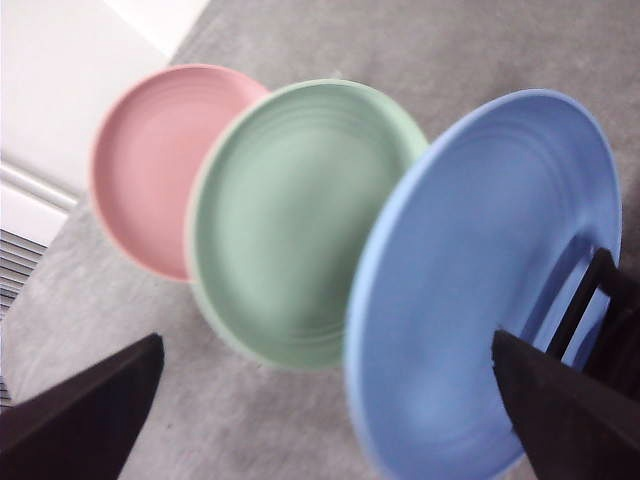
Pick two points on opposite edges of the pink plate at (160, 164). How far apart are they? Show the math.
Physical span ~ 18.0 cm
Opposite edges: (123, 250), (203, 64)
Span in the image = sqrt((203 - 123)**2 + (250 - 64)**2) = 202 px
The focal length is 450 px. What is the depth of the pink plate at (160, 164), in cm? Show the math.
Distance from the camera = focal length * physical span / span in the image = 450 * 18.0 / 202 = 40.1 cm
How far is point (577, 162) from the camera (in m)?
0.240
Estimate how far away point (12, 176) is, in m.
1.289
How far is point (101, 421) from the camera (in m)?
0.094
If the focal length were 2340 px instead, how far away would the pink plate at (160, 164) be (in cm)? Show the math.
Distance from the camera = focal length * physical span / span in the image = 2340 * 18.0 / 202 = 208.5 cm
